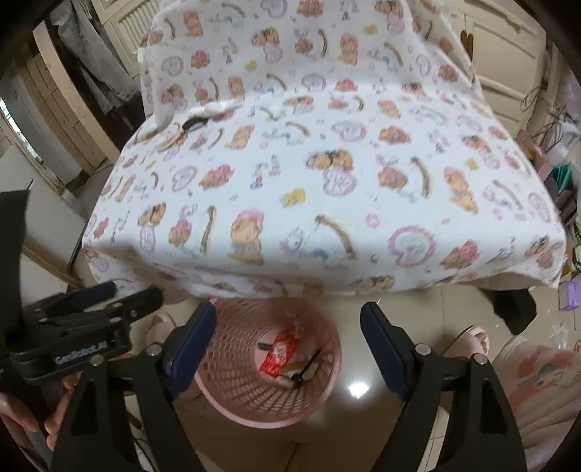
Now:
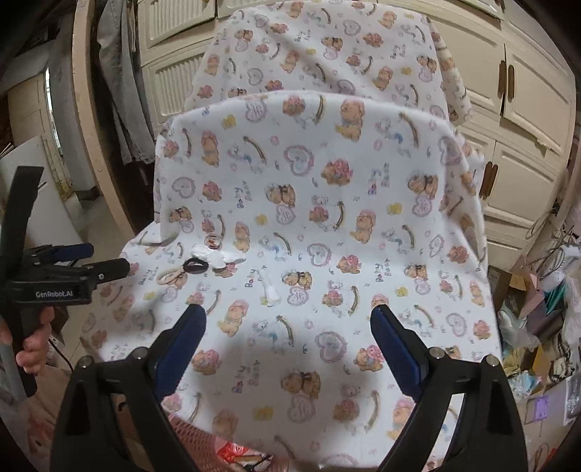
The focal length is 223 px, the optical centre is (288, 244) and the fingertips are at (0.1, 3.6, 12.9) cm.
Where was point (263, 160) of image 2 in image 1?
[243, 15]
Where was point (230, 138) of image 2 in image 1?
[209, 10]
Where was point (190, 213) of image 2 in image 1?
[181, 90]
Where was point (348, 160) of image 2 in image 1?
out of view
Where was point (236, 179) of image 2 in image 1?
[221, 39]
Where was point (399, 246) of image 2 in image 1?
[388, 64]
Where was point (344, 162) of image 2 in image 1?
out of view
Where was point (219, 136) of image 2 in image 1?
[199, 11]
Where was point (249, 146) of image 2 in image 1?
[228, 9]
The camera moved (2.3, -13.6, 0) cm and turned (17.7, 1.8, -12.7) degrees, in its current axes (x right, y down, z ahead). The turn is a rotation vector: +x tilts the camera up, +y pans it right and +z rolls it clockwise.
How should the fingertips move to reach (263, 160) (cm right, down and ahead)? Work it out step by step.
Match in image 1: (243, 15)
Lens distortion: too large to triangulate
Estimated depth ≈ 23.9 cm
Right of the camera ≈ -2.9 cm
Down from the camera ≈ -9.6 cm
From the fingertips = (right, down, depth) − fingertips = (-2.9, -9.6, 23.9) − (0.1, 3.6, 12.9) = (-3.0, -13.2, 11.0) cm
Between the fingers? no
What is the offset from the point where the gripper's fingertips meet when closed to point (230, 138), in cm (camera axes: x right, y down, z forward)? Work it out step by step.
Match in image 1: (209, 10)
Lens distortion: too large to triangulate
Estimated depth ≈ 22.8 cm
Right of the camera ≈ -6.7 cm
Down from the camera ≈ -12.1 cm
From the fingertips = (right, down, depth) − fingertips = (-6.7, -12.1, 22.8) − (0.1, 3.6, 12.9) = (-6.8, -15.7, 9.9) cm
Between the fingers? no
